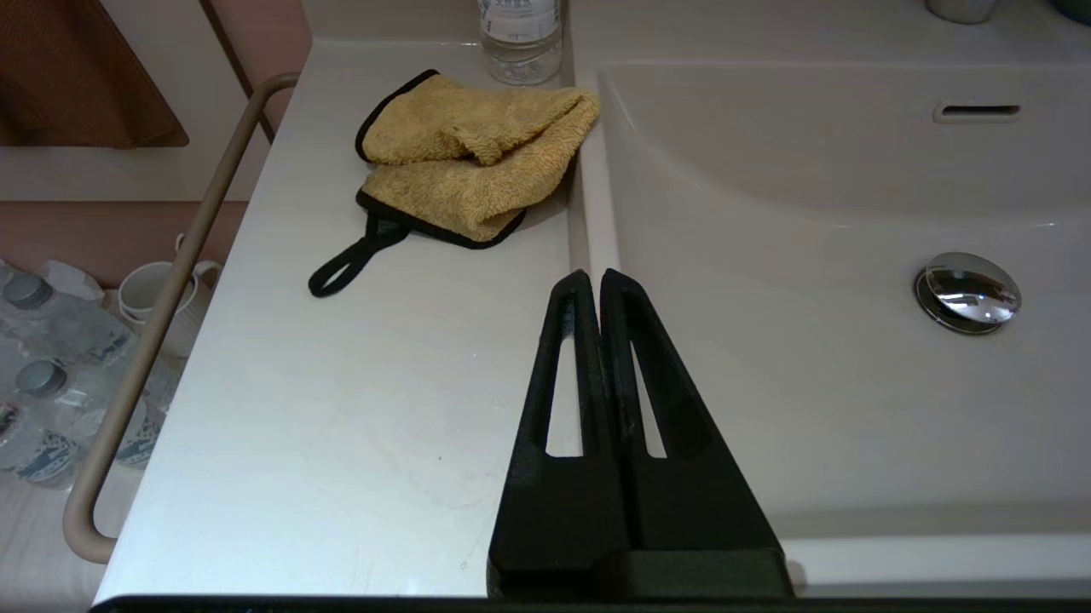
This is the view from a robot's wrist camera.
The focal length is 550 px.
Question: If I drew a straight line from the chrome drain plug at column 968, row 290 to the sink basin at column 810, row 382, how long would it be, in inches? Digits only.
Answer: 6.1

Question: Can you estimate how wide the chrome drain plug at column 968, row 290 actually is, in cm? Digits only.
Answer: 6.5

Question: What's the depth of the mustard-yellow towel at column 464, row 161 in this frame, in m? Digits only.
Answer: 0.339

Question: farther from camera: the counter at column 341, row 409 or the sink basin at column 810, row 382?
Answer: sink basin

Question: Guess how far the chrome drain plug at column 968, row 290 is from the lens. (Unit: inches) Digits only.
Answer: 15.7

